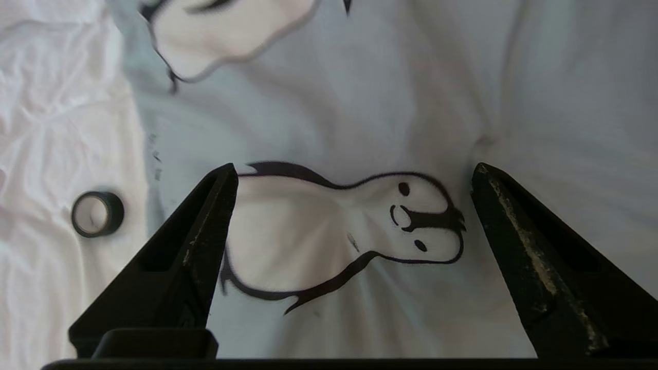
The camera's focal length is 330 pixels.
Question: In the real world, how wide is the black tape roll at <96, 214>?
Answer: 6.6 centimeters

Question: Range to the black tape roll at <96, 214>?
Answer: 40.0 centimeters

